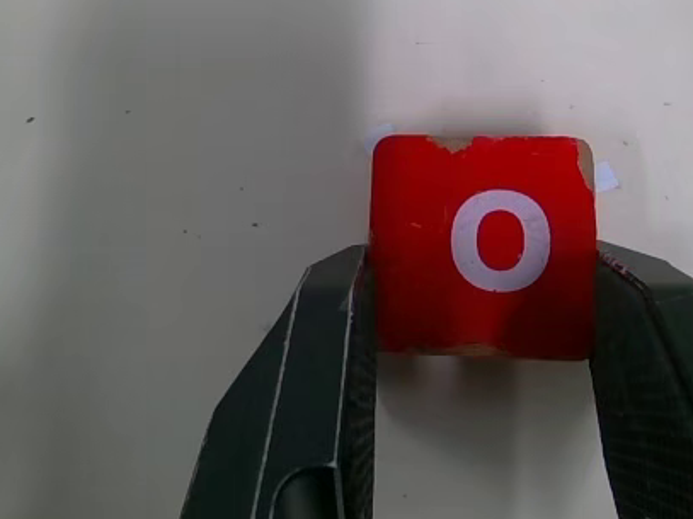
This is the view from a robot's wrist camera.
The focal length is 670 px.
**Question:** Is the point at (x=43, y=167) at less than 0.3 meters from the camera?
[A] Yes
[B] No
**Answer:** A

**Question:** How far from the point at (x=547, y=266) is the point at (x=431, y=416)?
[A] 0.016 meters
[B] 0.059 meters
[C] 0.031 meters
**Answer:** C

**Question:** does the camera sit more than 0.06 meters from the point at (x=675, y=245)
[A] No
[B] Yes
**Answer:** B

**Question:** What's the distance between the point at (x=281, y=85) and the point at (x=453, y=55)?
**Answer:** 0.031 meters

